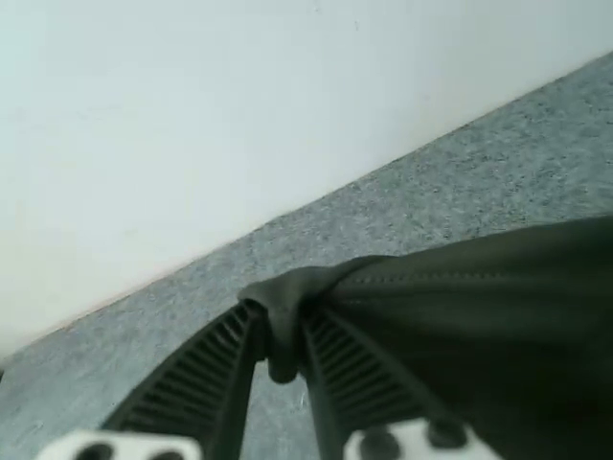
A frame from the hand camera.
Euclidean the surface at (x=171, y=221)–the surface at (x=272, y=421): 211 millimetres
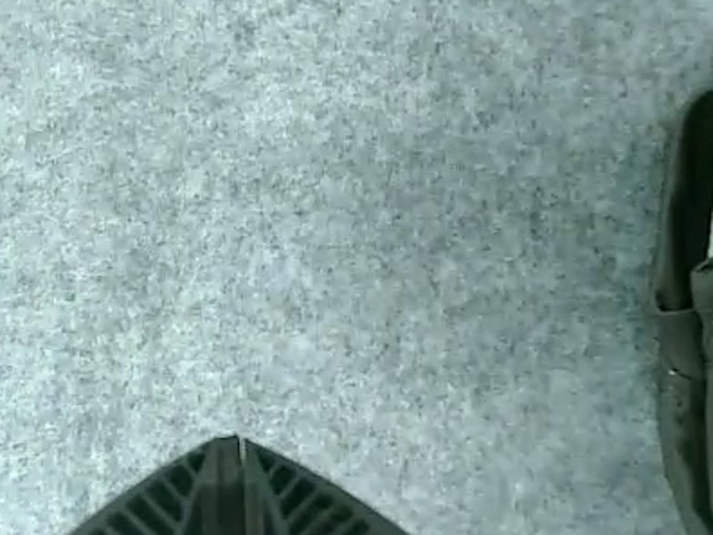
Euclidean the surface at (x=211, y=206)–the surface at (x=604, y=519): 124 millimetres
